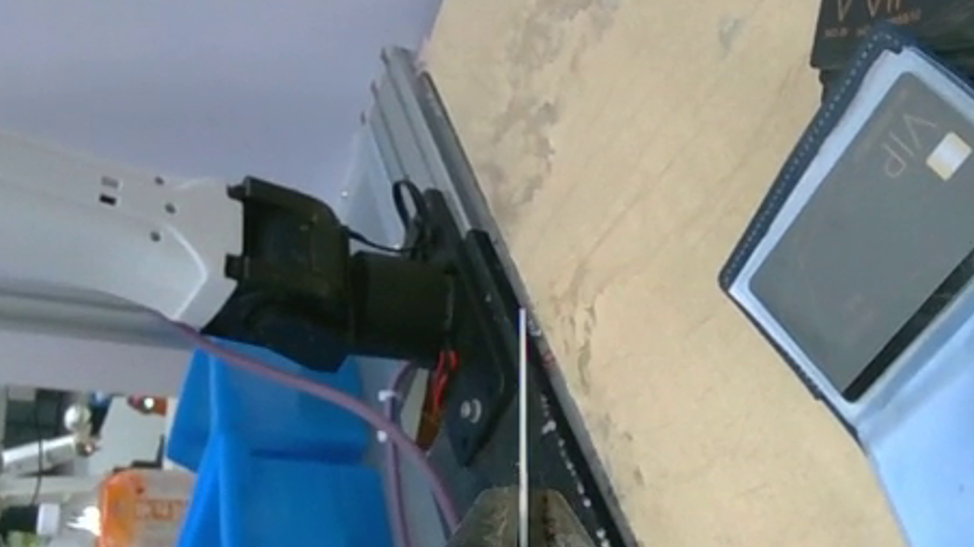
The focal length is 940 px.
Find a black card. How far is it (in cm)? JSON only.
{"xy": [923, 197], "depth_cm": 26.0}
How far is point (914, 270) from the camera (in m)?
0.27
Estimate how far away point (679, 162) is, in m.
0.40
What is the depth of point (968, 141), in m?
0.25
